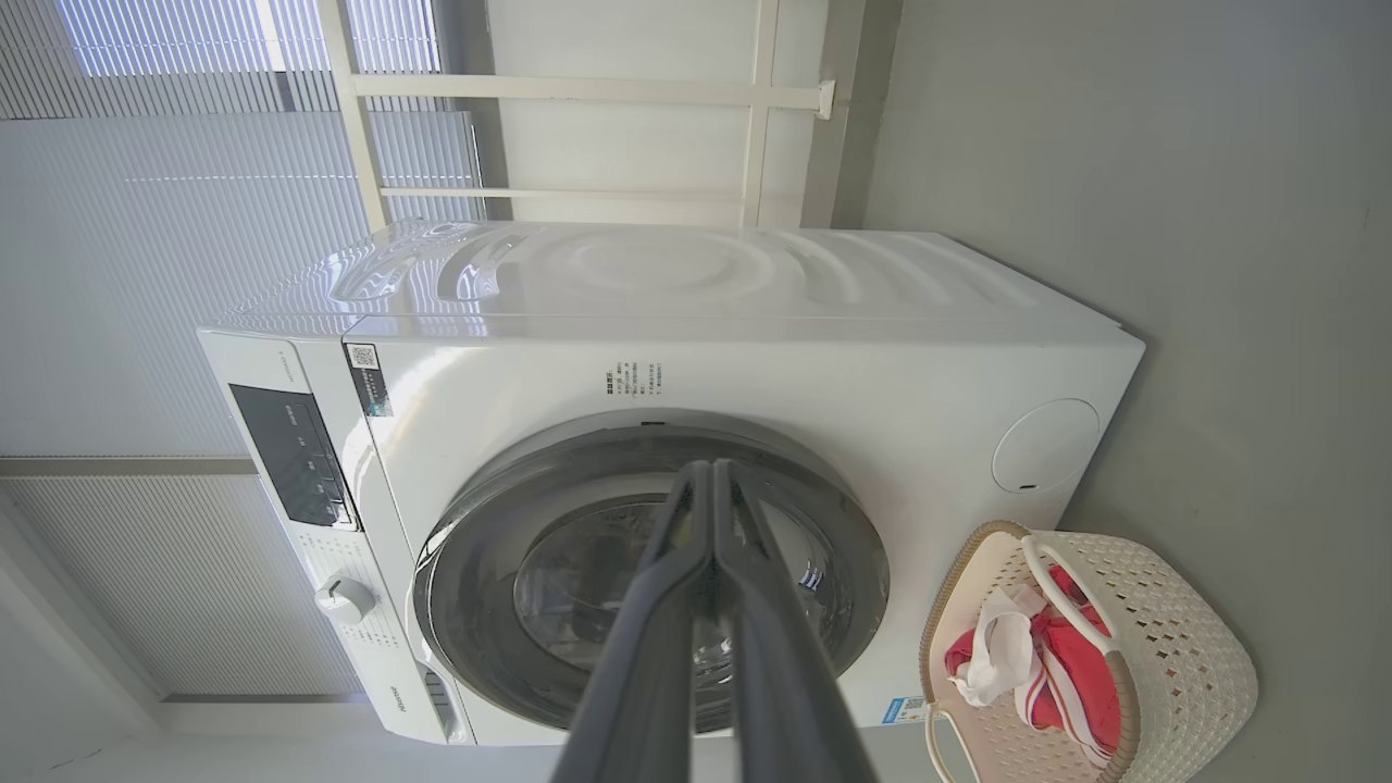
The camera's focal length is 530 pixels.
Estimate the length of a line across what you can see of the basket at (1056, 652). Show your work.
Actual span ≈ 26.8 cm
Edges: (920, 652), (1245, 652)
Apparent span = 1245 − 920 = 325 px
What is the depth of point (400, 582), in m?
0.51
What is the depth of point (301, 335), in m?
0.39
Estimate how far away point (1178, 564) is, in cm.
44.0
